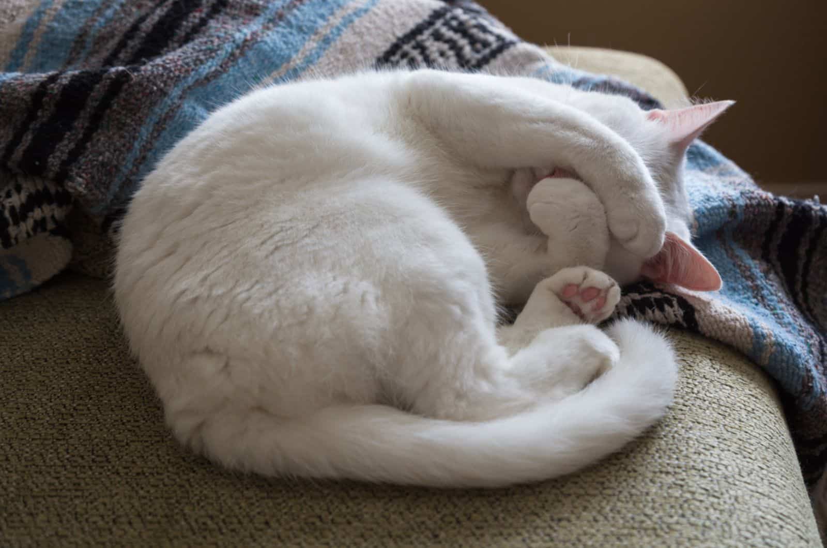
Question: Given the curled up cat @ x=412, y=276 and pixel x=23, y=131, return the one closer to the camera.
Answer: The curled up cat @ x=412, y=276, by the look of it.

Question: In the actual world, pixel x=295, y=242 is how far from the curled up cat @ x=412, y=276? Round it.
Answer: ~7 cm

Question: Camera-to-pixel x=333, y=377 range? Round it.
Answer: Close to 53 cm.

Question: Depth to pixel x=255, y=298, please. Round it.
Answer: Depth: 54 cm.

